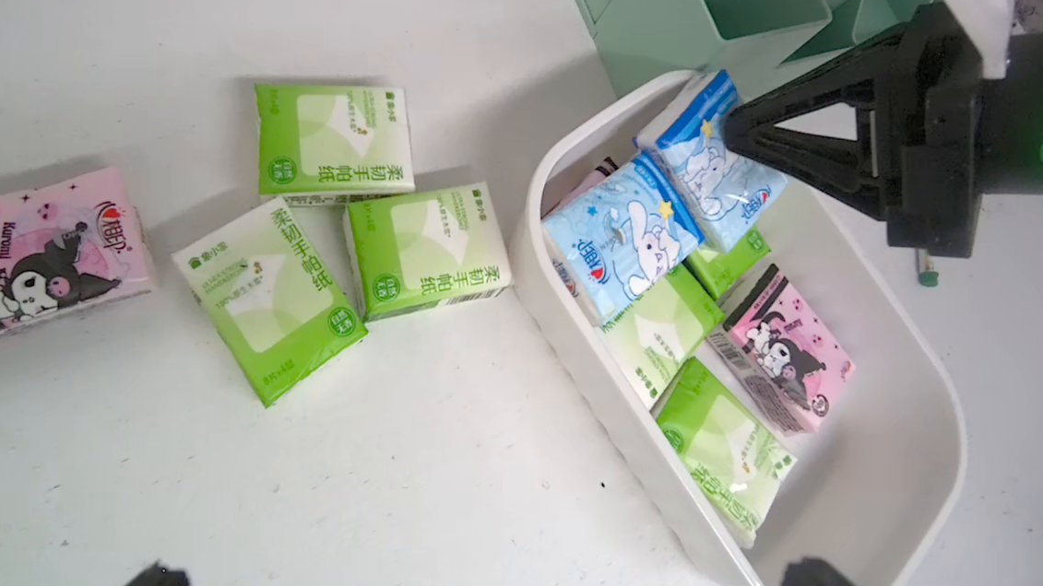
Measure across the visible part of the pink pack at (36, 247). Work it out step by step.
Real span ≈ 5.0 cm
Edges: (23, 191), (52, 317)
Span in pixels = √((52 - 23)² + (317 - 191)²) = 129 px
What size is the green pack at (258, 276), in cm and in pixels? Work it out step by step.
Real span ≈ 7.1 cm
Edges: (226, 226), (316, 368)
Span in pixels = √((316 - 226)² + (368 - 226)²) = 168 px
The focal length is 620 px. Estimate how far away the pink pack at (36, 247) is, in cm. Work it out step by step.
Depth = focal length × real span / span in pixels = 620 × 5.0 / 129 = 24.0 cm
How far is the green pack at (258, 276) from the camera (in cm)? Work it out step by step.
Depth = focal length × real span / span in pixels = 620 × 7.1 / 168 = 26.2 cm
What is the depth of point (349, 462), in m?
0.29
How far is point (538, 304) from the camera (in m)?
0.31
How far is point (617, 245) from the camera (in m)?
0.30
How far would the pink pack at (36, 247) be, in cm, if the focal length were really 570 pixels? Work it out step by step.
Depth = focal length × real span / span in pixels = 570 × 5.0 / 129 = 22.1 cm
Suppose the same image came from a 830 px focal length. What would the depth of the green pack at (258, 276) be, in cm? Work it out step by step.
Depth = focal length × real span / span in pixels = 830 × 7.1 / 168 = 35.1 cm
